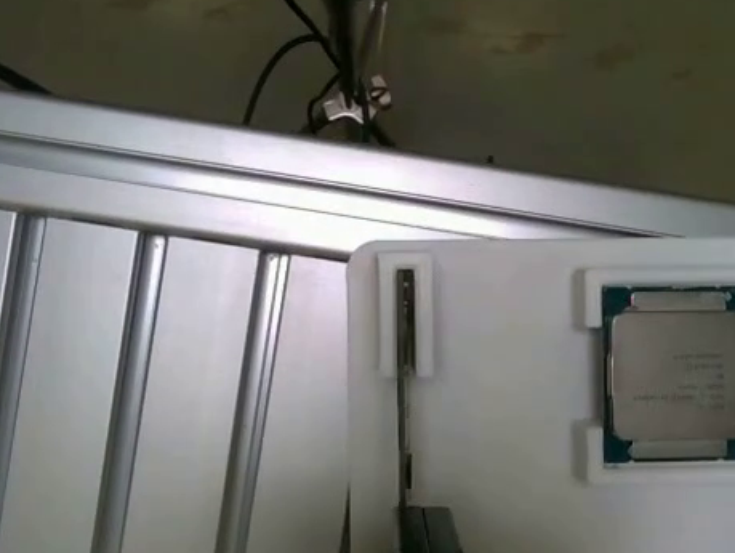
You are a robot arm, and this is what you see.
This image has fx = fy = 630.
viewer distance to the processor chip at x=676, y=372:
18.2 centimeters
the white holder tray at x=508, y=316 camera range:
19.6 centimeters
the spot at pixel x=85, y=409 z distance from camera:
20.2 centimeters
proximity winner the spot at pixel x=409, y=539 vs the ram at x=407, y=326:
the spot at pixel x=409, y=539
the ram at x=407, y=326 to the spot at pixel x=458, y=63 straight line:
99.8 centimeters
distant one of the spot at pixel x=23, y=178, the spot at pixel x=458, y=63:
the spot at pixel x=458, y=63
the spot at pixel x=240, y=391 depth from viewpoint:
20.3 centimeters
range to the spot at pixel x=445, y=56:
108.5 centimeters
